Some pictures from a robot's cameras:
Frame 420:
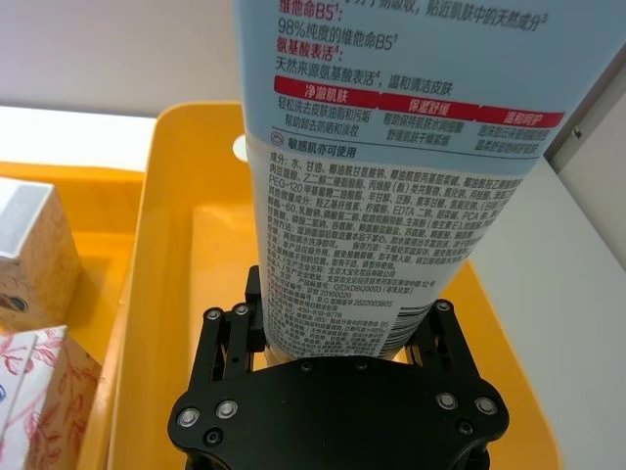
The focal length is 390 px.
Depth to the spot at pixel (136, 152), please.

approximately 401 mm

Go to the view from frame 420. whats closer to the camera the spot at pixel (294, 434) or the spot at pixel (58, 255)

the spot at pixel (294, 434)

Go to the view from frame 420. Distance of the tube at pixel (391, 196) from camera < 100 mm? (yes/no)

yes

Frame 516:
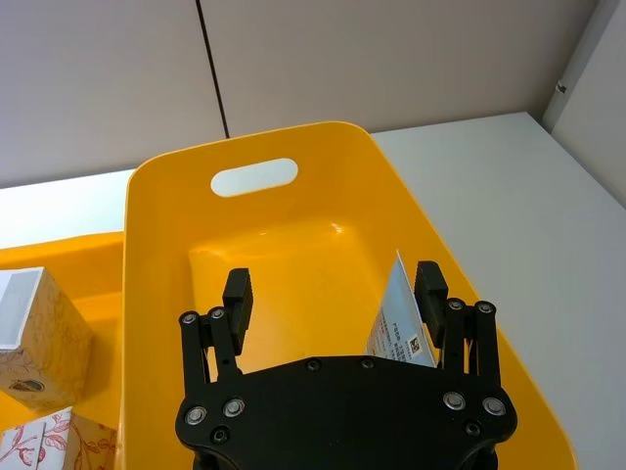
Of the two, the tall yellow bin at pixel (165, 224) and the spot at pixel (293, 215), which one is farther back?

the spot at pixel (293, 215)

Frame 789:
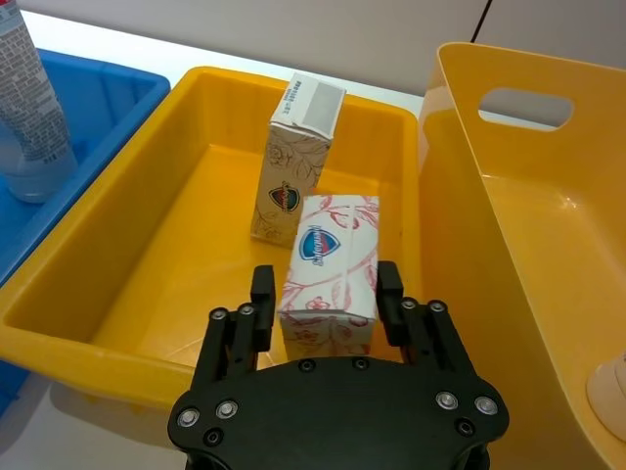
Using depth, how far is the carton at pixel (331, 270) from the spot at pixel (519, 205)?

approximately 275 mm

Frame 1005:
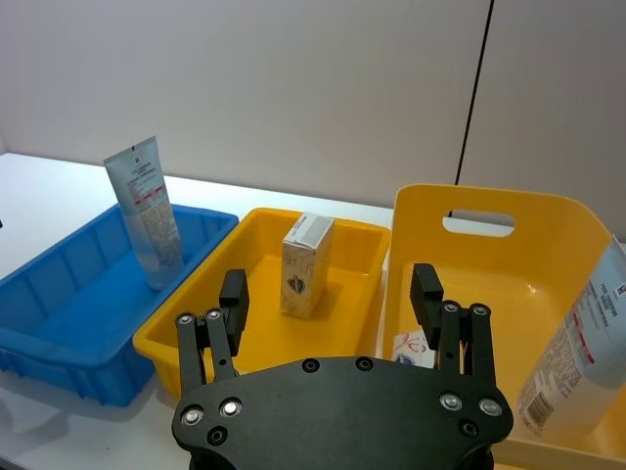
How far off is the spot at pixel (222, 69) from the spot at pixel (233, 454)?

approximately 565 mm

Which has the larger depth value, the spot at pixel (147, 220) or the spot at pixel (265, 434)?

the spot at pixel (147, 220)

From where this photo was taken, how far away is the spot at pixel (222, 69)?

approximately 562 mm

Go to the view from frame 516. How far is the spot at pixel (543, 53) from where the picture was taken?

approximately 491 mm

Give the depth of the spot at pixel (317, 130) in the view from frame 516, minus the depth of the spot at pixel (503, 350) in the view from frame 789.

194 mm

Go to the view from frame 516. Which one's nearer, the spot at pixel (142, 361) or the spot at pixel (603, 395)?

the spot at pixel (142, 361)

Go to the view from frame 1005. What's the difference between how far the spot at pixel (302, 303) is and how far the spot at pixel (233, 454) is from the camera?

approximately 311 mm

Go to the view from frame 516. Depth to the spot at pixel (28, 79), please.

approximately 343 mm

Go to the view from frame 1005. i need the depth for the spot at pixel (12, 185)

approximately 690 mm

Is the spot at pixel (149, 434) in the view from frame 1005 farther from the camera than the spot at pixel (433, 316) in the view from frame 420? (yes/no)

yes

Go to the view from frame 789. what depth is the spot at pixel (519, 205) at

approximately 351 mm

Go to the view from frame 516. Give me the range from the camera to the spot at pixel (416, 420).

approximately 101 mm

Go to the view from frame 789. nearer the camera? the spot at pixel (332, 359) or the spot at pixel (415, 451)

the spot at pixel (415, 451)

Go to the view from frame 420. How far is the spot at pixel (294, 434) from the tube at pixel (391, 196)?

approximately 66 mm

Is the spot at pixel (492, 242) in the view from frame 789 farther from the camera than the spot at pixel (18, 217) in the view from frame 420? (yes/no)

no

